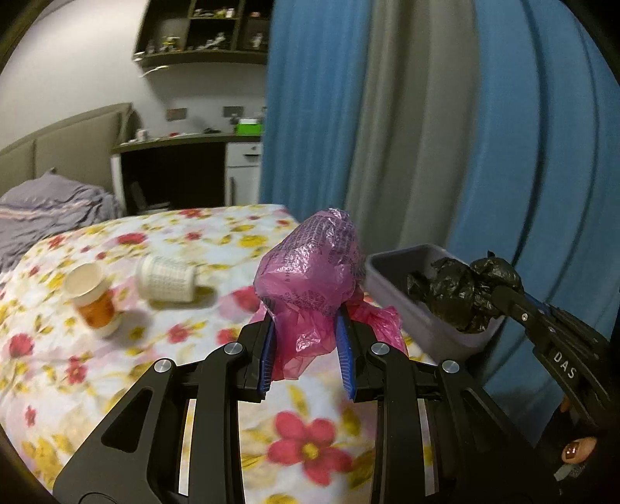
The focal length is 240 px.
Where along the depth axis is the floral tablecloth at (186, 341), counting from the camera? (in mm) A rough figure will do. 238
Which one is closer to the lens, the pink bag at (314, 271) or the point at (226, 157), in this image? pink bag at (314, 271)
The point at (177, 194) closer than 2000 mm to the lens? Yes
